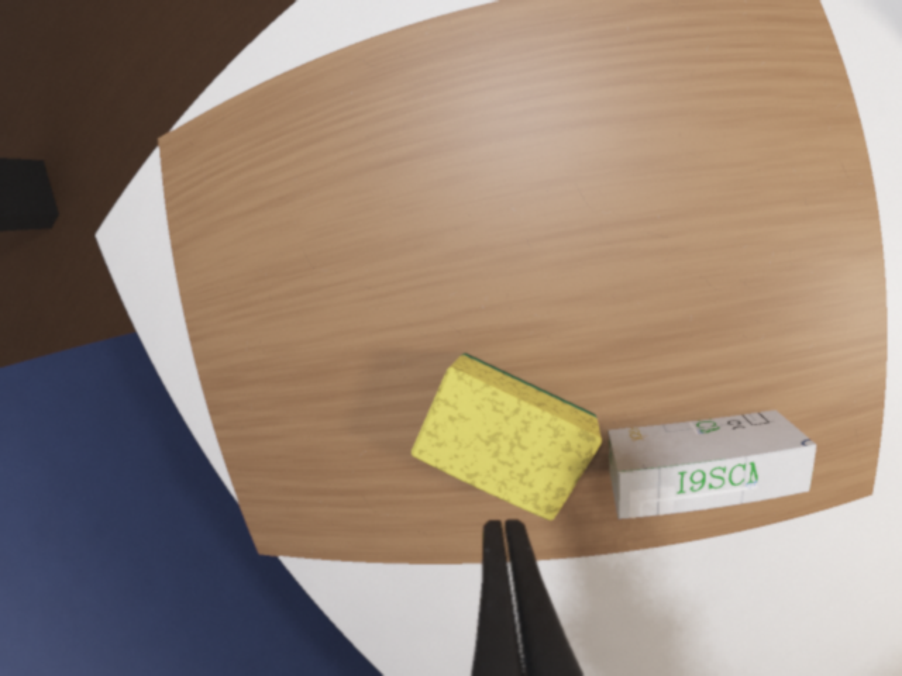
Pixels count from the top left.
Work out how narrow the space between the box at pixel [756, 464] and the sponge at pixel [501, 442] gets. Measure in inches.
approx. 0.4 inches

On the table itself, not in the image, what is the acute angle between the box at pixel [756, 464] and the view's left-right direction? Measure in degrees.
approx. 8°

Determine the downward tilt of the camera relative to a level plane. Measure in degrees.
approx. 73°

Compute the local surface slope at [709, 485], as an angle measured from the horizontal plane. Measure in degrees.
approx. 0°

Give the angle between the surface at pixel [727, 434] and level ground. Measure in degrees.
approx. 90°

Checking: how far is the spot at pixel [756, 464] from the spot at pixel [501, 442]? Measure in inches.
approx. 5.3 inches

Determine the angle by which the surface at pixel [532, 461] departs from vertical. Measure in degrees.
approx. 90°

